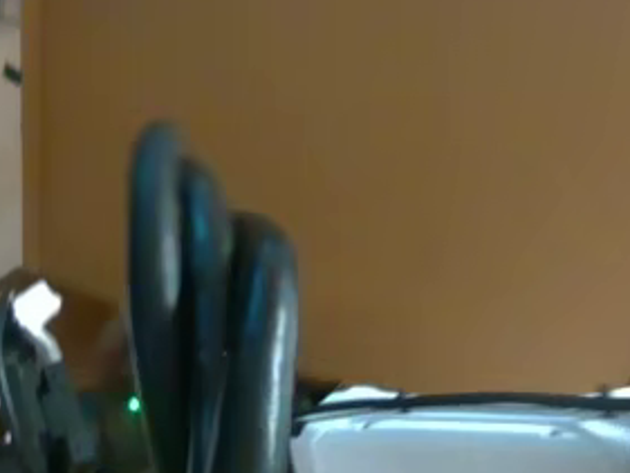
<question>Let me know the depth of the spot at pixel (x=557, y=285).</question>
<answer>about 84.7cm</answer>
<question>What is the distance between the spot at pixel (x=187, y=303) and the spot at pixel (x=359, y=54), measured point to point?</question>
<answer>about 76.3cm</answer>
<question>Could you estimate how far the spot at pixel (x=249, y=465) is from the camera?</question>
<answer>about 6.9cm</answer>
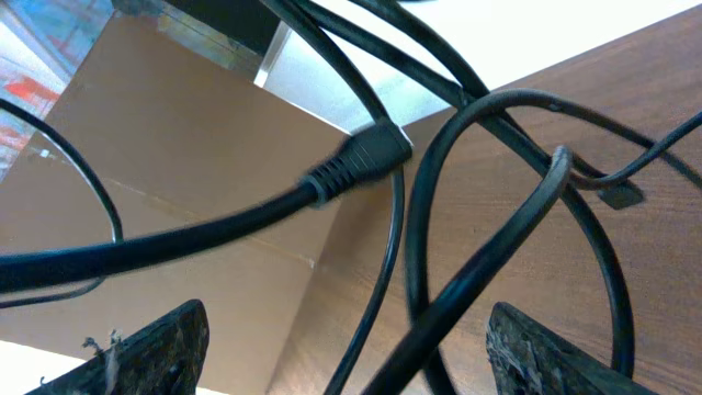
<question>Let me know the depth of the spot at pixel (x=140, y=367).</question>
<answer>about 6.5cm</answer>
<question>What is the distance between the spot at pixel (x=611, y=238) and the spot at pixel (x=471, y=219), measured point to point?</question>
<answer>about 21.4cm</answer>
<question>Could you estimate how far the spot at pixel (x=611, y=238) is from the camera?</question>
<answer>about 36.6cm</answer>
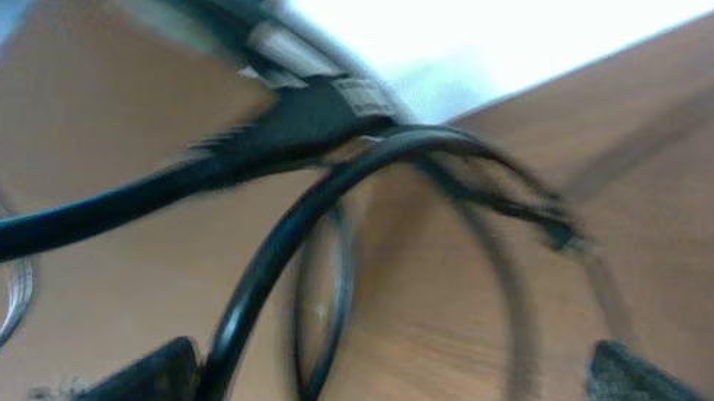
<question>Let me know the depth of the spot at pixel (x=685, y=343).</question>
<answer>about 34.7cm</answer>
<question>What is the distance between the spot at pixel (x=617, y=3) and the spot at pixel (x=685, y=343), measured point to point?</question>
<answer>about 36.5cm</answer>
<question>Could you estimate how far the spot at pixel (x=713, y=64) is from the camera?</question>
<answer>about 42.4cm</answer>
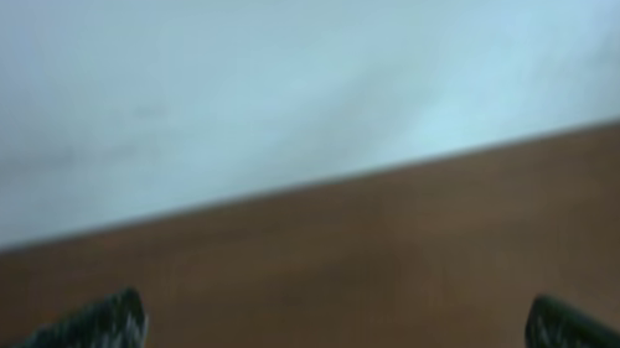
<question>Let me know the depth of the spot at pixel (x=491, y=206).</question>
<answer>about 55.2cm</answer>
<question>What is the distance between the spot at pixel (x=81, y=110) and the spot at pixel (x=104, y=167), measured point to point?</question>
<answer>about 8.9cm</answer>
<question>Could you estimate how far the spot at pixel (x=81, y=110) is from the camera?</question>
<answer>about 48.8cm</answer>
